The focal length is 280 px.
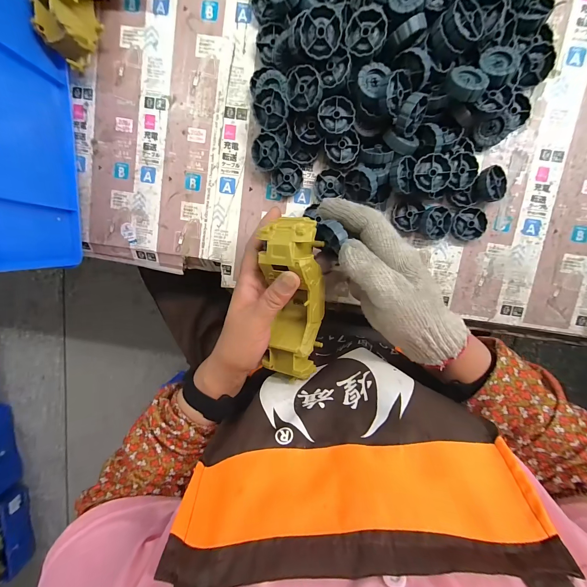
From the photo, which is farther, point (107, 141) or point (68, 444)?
point (68, 444)

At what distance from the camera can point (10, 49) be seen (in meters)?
0.276

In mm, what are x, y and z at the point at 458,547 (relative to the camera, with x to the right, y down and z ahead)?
(97, 149, 162)

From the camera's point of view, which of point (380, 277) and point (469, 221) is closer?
point (380, 277)

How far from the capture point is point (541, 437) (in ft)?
0.856

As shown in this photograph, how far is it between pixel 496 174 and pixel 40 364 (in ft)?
5.669

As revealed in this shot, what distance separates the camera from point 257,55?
1.061ft

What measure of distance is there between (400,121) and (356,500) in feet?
1.122

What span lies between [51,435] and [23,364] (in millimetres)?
370

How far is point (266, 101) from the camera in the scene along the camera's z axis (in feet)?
0.983

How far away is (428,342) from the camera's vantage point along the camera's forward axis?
0.815ft

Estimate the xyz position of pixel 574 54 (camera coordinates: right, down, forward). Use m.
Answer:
(0.317, -0.269, 0.312)

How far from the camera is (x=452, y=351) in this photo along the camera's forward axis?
0.254 m

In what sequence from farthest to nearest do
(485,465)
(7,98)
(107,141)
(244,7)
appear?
(107,141)
(244,7)
(7,98)
(485,465)

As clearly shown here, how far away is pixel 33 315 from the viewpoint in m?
1.184

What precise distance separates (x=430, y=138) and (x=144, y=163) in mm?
346

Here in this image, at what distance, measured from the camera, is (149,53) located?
0.333 meters

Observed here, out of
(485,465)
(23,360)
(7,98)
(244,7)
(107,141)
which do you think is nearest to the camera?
(485,465)

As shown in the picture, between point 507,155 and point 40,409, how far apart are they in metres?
1.895

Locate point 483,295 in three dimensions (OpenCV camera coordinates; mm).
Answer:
(244, 2, 356)

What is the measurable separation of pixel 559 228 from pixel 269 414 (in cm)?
40.6

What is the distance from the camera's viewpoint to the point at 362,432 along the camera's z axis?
0.785 ft
